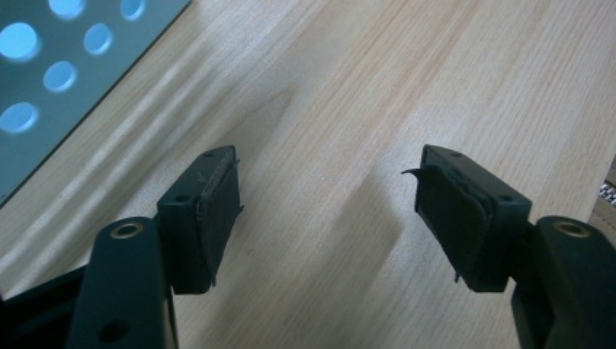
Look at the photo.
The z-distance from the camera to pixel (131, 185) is 0.105 meters.
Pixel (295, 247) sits 0.108 meters from the camera.
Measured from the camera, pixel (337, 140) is 0.119 meters away.
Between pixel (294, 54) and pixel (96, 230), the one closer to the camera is pixel (96, 230).
